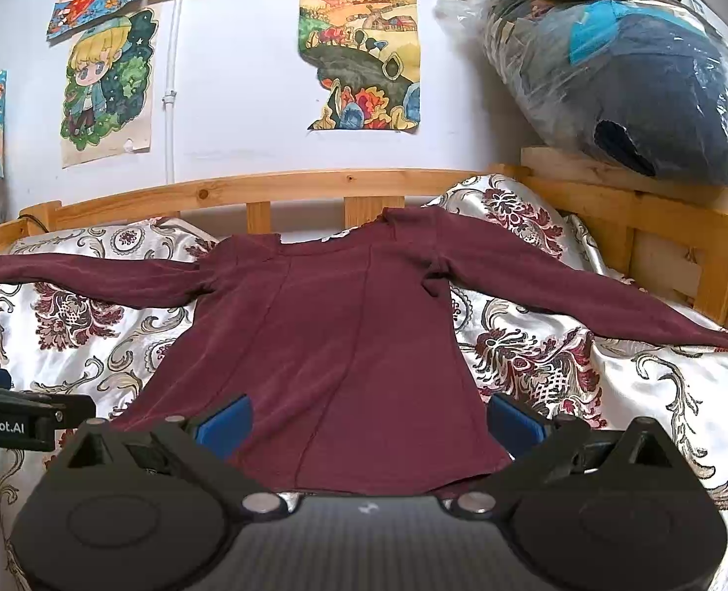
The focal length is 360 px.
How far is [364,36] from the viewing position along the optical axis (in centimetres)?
64.4

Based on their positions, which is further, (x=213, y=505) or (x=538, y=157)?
(x=538, y=157)

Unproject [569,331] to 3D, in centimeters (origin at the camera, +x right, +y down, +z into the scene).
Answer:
(21.4, 3.6, 33.8)

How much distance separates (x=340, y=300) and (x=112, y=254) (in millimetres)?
414

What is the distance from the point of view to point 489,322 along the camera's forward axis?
40.0cm

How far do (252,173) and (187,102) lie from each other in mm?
243

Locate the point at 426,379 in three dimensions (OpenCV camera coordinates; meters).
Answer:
(0.061, 0.081, 0.343)

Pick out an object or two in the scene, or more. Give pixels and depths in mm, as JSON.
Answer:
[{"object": "flowery bedspread", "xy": [586, 400], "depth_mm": 260}]

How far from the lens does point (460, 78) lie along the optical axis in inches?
27.65

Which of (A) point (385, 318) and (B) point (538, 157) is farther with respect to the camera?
(B) point (538, 157)

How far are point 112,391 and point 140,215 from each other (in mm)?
436

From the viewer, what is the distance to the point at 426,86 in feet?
2.307

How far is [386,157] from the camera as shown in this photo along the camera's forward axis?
29.25 inches

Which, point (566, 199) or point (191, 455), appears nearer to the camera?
point (191, 455)

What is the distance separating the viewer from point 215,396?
33.2cm

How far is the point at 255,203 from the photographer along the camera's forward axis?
0.668m

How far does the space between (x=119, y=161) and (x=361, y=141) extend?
1.789 ft

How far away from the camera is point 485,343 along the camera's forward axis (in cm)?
37.9
